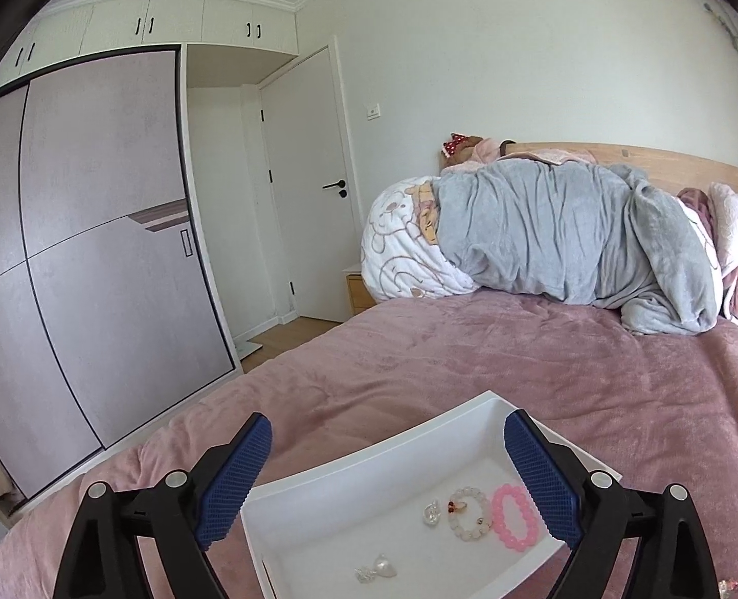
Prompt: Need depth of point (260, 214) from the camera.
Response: 2354 mm

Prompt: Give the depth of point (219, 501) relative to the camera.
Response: 67 mm

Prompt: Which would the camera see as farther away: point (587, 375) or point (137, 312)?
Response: point (137, 312)

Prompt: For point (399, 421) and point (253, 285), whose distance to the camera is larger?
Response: point (253, 285)

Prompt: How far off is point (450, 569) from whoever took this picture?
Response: 209 mm

